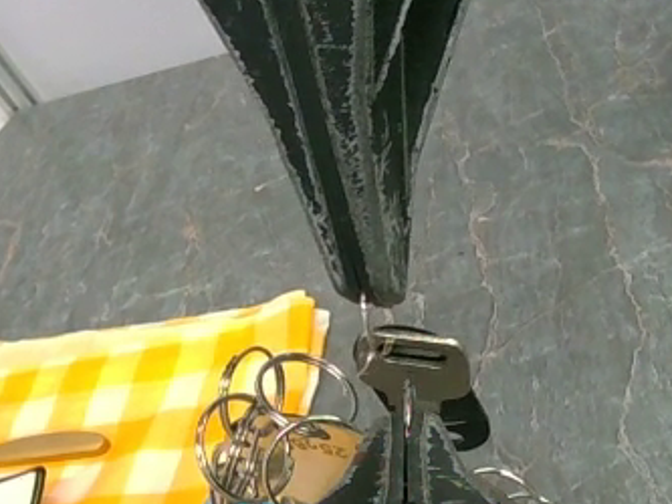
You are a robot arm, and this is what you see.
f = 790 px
### Let me know whether the spot at x=17, y=500 is farther from the camera than 0.8 m.
no

### I want to know how far the spot at x=321, y=349 is from the camera. Use m. Roughly is fine. Number only.
0.42

### camera to the spot at x=574, y=69 distance pls
Use m. Roughly is fine. Number only.
0.53

### what depth is the spot at x=271, y=200 at
Use m. Roughly is fine. Number only.
0.55

### The spot at x=517, y=367 vs the spot at x=202, y=269: is the first one farther from the camera?
no

### Has the spot at x=402, y=93 got more than 0.09 m of space between it and the camera?
yes

